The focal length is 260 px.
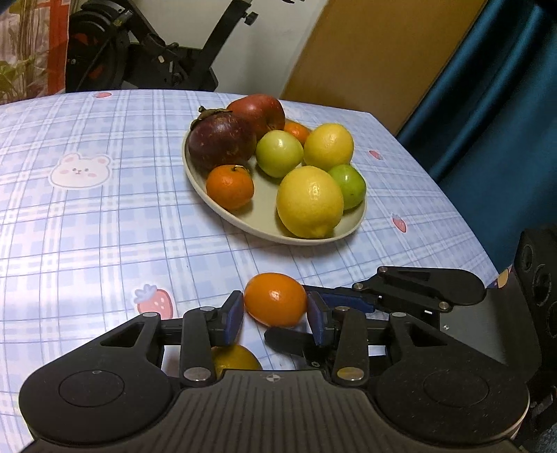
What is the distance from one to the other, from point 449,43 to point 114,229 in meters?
0.74

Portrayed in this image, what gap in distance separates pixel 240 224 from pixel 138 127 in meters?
0.18

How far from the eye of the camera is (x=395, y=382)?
5.3 cm

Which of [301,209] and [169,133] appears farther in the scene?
[169,133]

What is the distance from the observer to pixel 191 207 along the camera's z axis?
21.7 cm

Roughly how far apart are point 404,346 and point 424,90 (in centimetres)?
68.2

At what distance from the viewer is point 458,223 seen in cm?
41.1

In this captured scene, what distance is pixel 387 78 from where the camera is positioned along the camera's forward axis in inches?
19.83

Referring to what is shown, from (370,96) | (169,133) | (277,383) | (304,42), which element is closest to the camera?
(277,383)

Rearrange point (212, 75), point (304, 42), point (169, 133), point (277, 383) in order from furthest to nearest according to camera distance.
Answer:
point (212, 75), point (304, 42), point (169, 133), point (277, 383)

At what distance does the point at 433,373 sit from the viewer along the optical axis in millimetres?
53

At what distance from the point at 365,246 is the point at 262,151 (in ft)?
0.47

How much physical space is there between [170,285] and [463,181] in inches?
24.38

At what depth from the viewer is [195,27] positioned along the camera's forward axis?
0.88 m

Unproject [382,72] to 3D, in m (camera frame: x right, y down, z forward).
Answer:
(0.255, -0.385, 0.495)

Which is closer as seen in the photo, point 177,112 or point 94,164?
point 94,164

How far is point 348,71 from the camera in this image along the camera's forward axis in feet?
1.67

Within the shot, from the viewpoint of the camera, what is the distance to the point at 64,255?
148 mm

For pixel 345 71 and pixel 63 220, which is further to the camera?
pixel 345 71

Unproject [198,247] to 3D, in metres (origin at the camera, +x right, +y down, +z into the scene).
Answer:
(-0.059, 0.009, 0.198)

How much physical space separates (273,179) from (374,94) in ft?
1.54

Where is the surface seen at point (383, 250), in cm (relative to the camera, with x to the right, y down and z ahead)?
(12.1, 1.6, 27.4)

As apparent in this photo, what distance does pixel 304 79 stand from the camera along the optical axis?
54.3 centimetres
